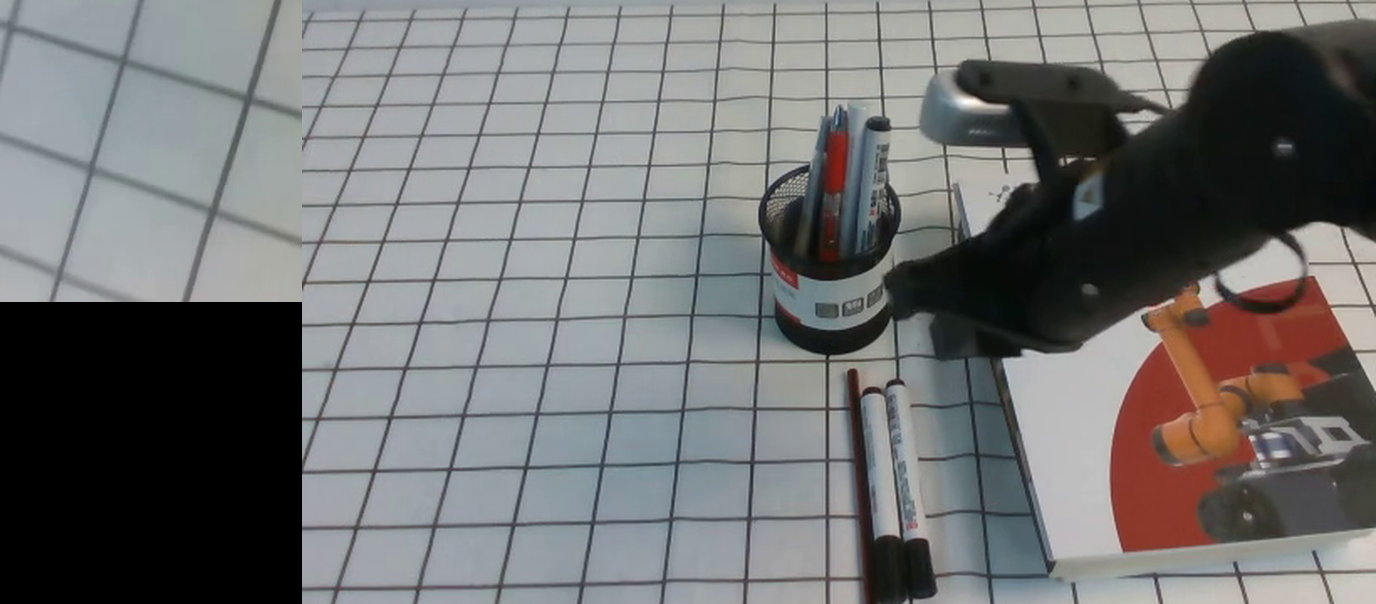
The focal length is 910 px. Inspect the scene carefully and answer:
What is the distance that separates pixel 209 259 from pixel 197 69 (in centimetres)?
6.4

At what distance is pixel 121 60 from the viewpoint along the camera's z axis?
1.057 feet

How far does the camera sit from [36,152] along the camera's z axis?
0.336 meters

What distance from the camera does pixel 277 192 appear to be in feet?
0.960

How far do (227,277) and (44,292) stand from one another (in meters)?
0.071

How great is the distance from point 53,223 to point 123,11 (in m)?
0.080

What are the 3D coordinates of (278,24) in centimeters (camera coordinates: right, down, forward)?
(4.2, -4.2, 29.6)

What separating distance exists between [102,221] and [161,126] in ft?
0.131

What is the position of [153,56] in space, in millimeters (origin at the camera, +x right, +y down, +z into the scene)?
(1, -33, 316)

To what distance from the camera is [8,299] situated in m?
0.338

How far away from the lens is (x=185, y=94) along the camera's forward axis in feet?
1.016

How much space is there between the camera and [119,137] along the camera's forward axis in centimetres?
32.0

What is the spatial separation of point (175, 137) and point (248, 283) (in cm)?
5.6

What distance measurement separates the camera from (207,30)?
12.08 inches

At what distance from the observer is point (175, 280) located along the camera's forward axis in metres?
0.308

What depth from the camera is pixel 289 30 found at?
294 millimetres

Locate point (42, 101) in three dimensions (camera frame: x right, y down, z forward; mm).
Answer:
(-39, -18, 336)

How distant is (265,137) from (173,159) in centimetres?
3.4
